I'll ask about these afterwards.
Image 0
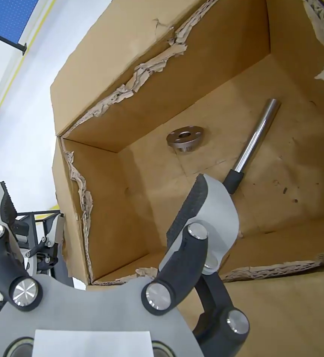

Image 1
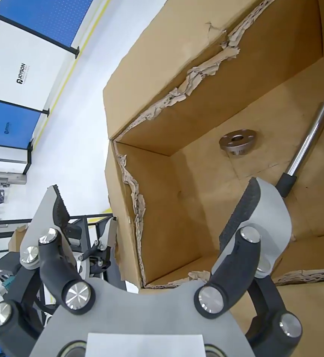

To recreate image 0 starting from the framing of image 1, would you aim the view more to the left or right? right
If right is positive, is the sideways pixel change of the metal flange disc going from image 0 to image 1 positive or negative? positive
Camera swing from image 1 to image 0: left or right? right
